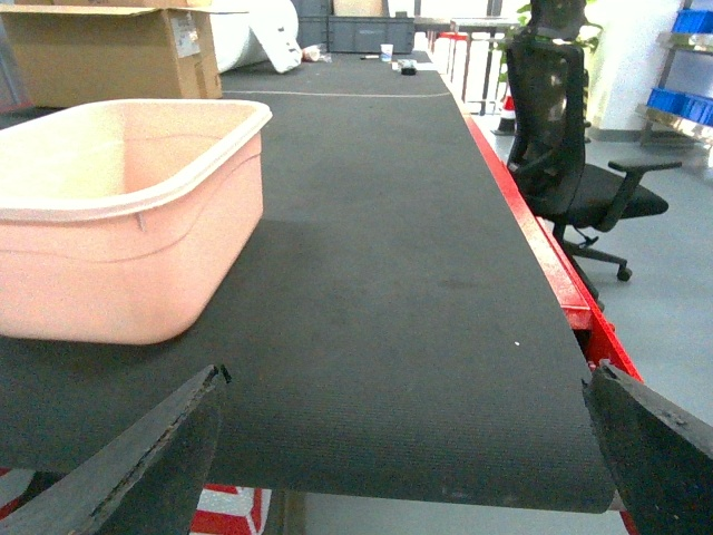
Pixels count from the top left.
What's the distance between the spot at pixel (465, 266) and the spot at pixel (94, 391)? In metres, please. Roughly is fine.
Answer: 0.38 metres
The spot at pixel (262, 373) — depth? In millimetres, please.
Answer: 359 millimetres
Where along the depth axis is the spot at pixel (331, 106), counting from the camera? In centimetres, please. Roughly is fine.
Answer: 130 centimetres
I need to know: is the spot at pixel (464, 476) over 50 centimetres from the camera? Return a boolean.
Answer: False
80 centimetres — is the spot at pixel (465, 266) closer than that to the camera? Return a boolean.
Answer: True
